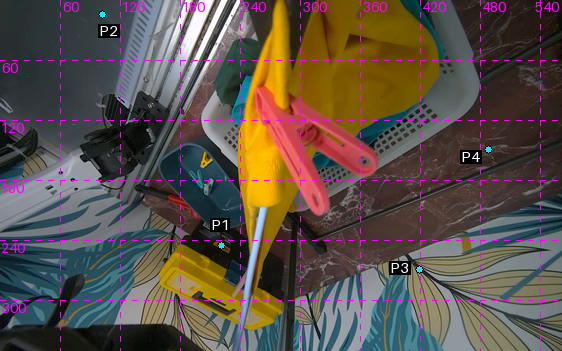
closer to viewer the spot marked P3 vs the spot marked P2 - the spot marked P2
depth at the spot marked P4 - 389 millimeters
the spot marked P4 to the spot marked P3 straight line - 350 millimeters
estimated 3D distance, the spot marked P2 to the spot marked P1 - 554 millimeters
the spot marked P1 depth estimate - 594 millimeters
